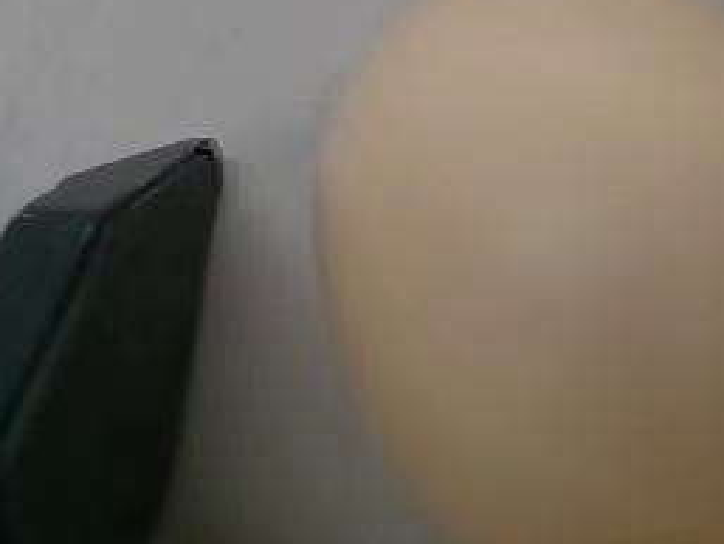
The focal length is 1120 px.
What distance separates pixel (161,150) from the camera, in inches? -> Roughly 3.9 in from the viewpoint.
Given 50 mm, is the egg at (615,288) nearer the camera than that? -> no
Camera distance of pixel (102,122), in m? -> Roughly 0.109 m from the viewpoint.
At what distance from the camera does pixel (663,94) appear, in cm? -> That's 8.3 cm.
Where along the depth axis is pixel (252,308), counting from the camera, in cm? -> The camera is 9.7 cm from pixel (252,308).
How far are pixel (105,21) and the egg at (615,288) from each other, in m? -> About 0.068 m apart.
